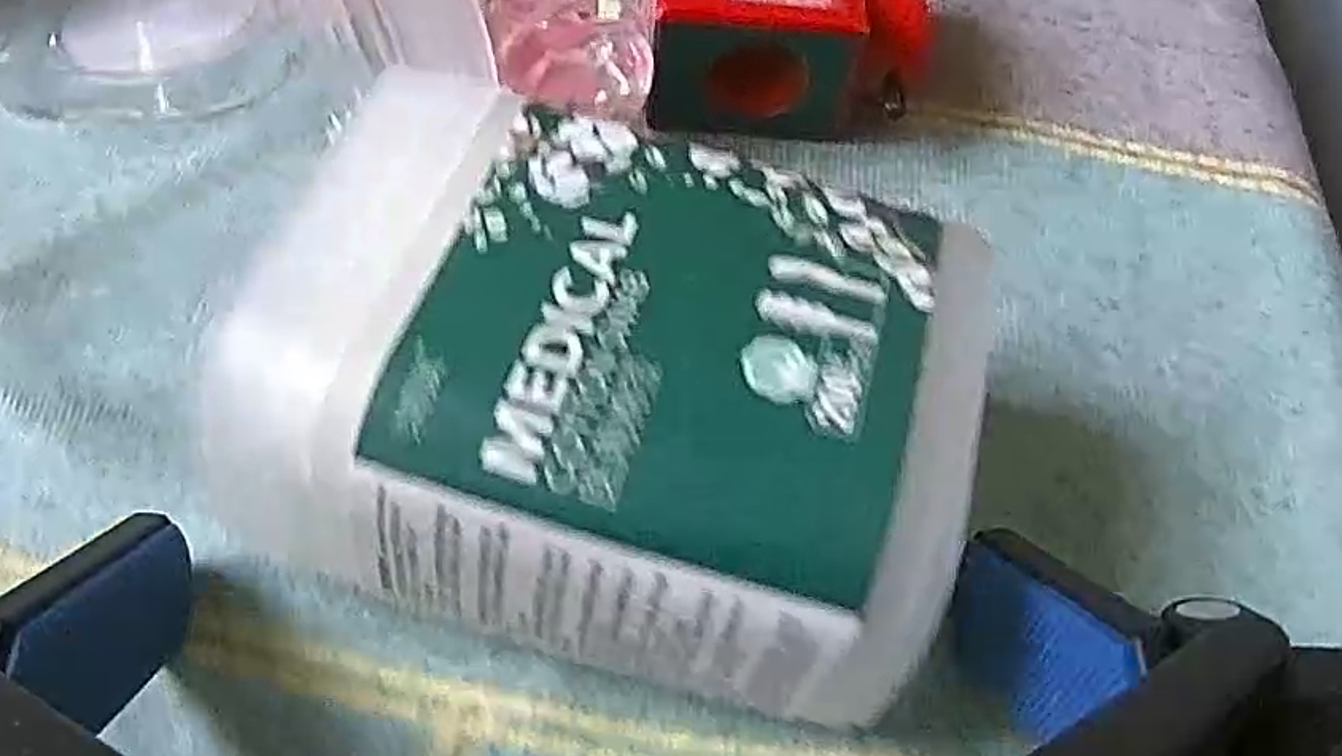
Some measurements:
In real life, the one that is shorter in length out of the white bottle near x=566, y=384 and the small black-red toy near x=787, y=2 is the small black-red toy.
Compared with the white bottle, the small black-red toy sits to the right in the photo.
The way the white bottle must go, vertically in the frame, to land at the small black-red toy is up.
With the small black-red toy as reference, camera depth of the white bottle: closer.
